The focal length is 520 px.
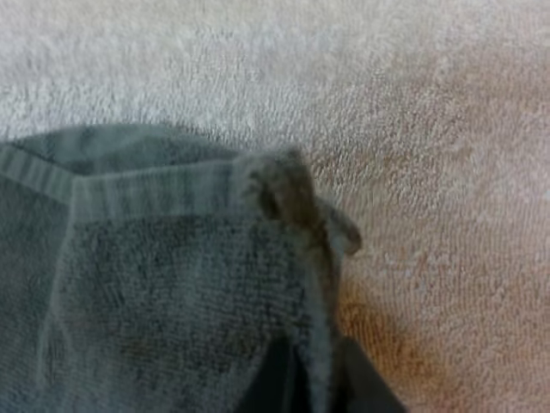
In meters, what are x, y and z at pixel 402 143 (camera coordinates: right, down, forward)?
(0.045, -0.027, 0.196)

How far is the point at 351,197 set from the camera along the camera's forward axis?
18.7cm

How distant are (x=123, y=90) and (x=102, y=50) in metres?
0.02

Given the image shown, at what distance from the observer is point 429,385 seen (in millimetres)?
190

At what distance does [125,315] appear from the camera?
169 millimetres

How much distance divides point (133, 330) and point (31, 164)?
0.246ft

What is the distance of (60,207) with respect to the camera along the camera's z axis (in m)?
0.19

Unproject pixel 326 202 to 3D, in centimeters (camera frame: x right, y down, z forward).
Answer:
(1.5, -0.4, 17.9)

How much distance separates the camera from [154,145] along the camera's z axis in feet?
0.62

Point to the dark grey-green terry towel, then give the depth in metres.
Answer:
(172, 285), 0.166 metres

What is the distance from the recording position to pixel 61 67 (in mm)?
230

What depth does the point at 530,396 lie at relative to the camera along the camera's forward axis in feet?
0.68

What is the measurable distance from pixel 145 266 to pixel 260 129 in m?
0.08

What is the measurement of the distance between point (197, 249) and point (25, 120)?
11.8 centimetres

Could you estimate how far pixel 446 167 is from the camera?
8.58 inches
